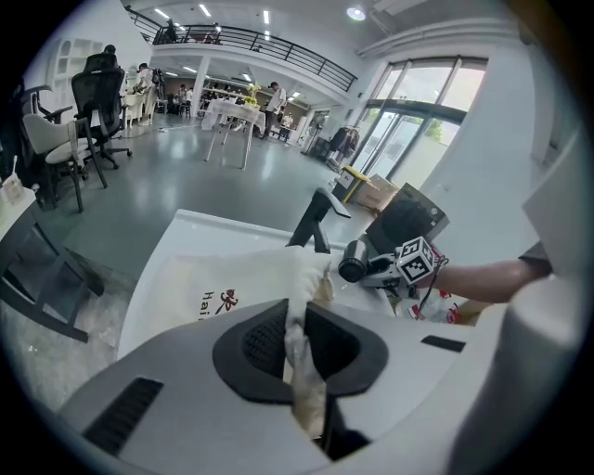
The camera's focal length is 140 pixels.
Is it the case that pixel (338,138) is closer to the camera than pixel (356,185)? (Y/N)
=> N.
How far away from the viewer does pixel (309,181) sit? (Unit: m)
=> 2.34 m.
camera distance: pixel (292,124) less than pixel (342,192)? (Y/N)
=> N.
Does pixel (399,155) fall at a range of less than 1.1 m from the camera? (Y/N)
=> N.
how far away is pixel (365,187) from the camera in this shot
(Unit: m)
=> 2.18 m.
